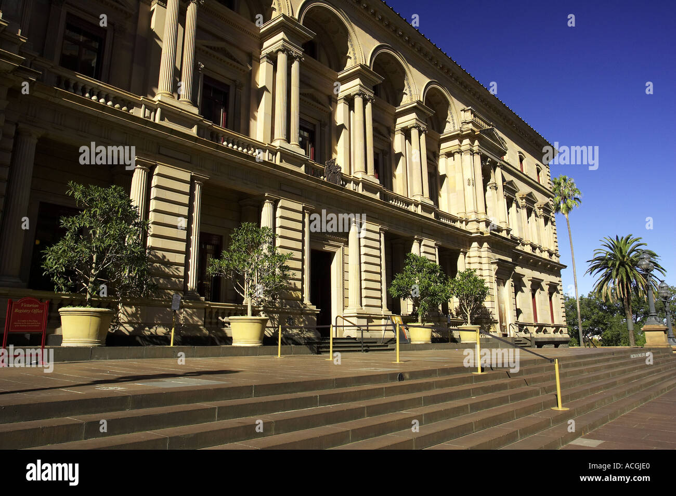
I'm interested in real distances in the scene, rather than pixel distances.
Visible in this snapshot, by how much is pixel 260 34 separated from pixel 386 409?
1912cm

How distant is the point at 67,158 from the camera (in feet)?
47.6

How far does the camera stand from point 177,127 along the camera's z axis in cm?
1524

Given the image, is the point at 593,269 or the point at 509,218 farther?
the point at 593,269

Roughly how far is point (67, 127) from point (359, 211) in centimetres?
1273

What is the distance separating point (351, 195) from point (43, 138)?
12.2 metres

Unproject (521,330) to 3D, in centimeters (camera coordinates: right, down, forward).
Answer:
(1358, 615, 3356)

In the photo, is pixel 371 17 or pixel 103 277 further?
pixel 371 17

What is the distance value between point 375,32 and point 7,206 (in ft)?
67.6

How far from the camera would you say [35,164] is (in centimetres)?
1395

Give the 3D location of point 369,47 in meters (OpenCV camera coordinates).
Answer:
(1.76, -11.05, 24.89)

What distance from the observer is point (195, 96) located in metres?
18.1

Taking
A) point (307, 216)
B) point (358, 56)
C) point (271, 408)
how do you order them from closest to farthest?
point (271, 408)
point (307, 216)
point (358, 56)

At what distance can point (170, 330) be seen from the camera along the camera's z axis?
1380 centimetres

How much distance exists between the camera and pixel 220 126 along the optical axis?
17.3 meters

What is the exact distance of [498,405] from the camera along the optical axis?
764 centimetres

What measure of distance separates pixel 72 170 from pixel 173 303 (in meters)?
5.68

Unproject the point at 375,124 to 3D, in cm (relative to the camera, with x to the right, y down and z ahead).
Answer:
(223, -734, 2680)

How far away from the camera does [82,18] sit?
15.4 metres

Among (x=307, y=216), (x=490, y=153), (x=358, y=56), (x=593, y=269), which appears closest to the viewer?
(x=307, y=216)

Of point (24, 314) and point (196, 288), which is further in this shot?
point (196, 288)

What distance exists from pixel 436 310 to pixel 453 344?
186 inches

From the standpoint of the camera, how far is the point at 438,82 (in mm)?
29922
